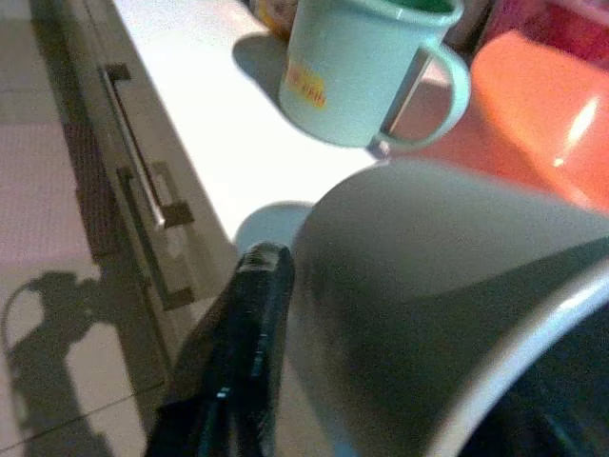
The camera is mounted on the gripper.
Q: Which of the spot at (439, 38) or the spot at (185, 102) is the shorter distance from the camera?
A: the spot at (439, 38)
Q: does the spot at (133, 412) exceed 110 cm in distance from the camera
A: no
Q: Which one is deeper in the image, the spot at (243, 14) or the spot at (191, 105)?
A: the spot at (243, 14)
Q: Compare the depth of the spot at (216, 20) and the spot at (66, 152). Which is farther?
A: the spot at (66, 152)
